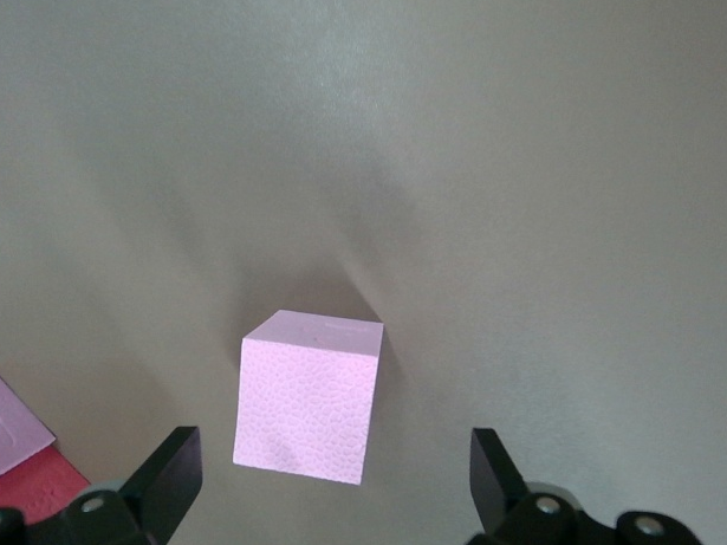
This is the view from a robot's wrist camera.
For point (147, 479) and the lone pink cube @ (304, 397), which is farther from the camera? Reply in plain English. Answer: The lone pink cube @ (304, 397) is the more distant one.
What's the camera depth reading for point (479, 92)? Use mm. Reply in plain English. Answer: Looks like 240 mm.
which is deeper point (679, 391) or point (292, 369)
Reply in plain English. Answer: Point (679, 391) is the farther one.
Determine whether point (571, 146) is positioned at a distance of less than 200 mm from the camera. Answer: No.
